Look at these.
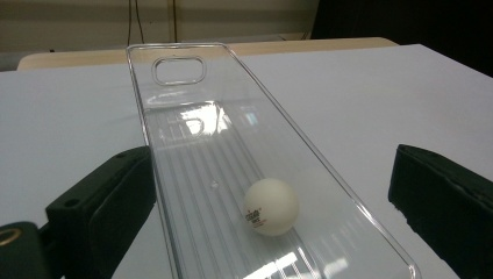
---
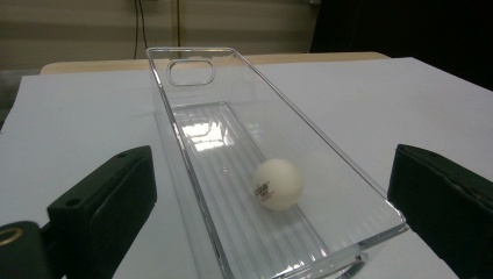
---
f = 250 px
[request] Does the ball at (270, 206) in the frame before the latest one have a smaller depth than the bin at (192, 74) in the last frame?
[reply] Yes.
